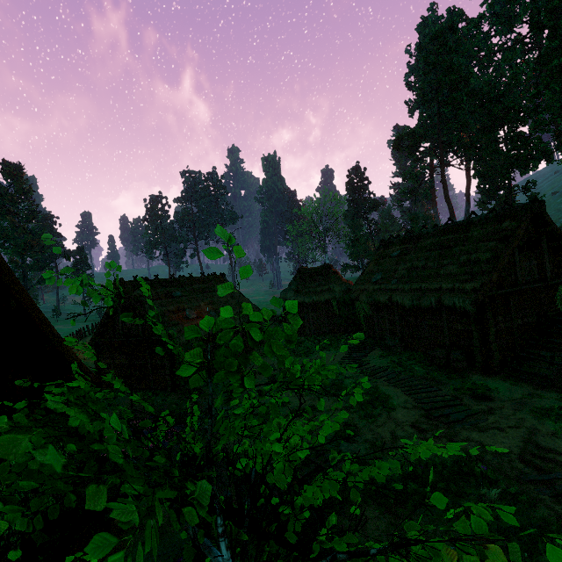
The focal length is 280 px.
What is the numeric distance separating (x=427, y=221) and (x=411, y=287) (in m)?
45.1

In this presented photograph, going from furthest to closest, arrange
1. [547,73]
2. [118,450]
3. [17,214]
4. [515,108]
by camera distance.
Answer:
[17,214] > [515,108] > [547,73] > [118,450]

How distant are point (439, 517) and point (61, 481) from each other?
24.5 ft

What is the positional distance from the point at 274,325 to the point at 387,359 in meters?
17.4

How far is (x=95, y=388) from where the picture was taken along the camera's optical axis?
115 inches

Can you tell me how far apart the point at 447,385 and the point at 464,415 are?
2908mm

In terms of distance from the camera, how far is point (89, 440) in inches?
102

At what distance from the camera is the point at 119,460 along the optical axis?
130 centimetres

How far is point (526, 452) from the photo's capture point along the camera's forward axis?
24.6 ft

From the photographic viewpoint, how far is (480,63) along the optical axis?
4856 centimetres

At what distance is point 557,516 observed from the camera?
219 inches

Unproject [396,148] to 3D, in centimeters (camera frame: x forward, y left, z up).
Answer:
(4316, -1773, 2030)

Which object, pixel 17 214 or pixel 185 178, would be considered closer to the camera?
pixel 17 214

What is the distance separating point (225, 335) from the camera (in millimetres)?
1896

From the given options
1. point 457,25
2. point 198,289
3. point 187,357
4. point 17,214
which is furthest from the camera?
point 17,214

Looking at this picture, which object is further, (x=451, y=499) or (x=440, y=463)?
(x=440, y=463)

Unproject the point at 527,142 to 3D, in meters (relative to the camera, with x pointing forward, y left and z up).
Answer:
(33.66, -29.50, 16.57)

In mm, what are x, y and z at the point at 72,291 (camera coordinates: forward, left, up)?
(1632, 1211, -59)

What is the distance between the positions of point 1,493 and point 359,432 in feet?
30.0

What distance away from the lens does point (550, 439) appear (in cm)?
777

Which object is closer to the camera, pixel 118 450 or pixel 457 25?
pixel 118 450

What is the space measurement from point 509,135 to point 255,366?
4000 cm

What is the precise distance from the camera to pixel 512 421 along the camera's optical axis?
8727mm
